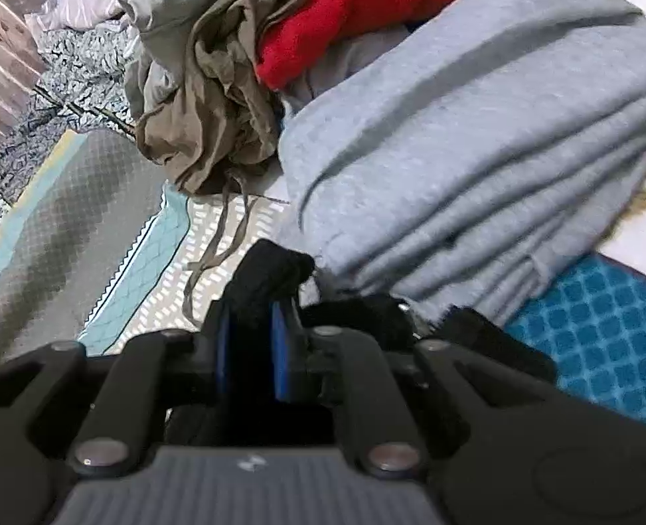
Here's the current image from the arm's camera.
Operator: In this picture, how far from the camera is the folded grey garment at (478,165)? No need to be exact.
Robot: 216 mm
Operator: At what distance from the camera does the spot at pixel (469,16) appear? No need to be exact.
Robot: 280 mm
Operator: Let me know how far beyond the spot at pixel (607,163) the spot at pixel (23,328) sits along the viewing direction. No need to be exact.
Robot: 400 mm
